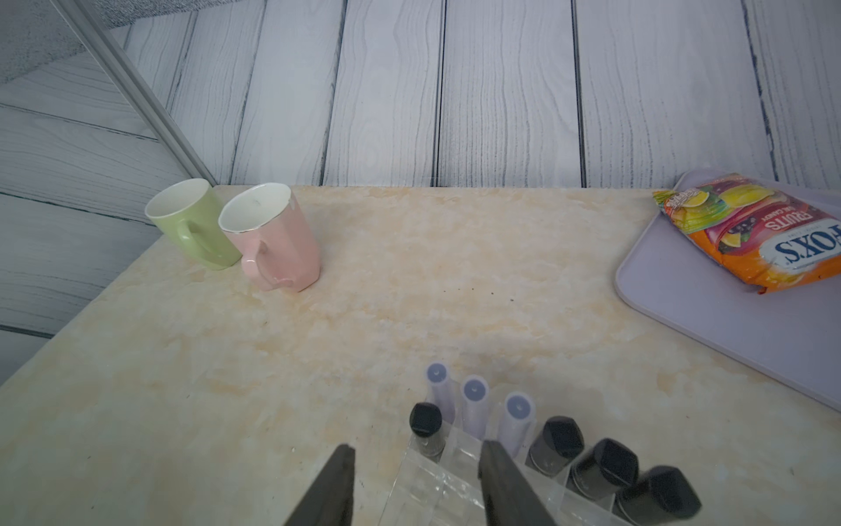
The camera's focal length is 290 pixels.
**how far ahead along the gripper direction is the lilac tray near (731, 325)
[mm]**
Roughly 158 millimeters.

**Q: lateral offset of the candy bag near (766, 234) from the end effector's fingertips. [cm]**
Right 32.9 centimeters.

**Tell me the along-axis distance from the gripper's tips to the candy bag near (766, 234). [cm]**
Roughly 20.8 centimeters.

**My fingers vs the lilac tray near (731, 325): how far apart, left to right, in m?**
Right 0.279 meters.

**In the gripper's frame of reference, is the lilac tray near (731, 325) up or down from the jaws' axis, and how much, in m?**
Down 0.062 meters.

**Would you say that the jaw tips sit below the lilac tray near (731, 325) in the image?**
Yes.

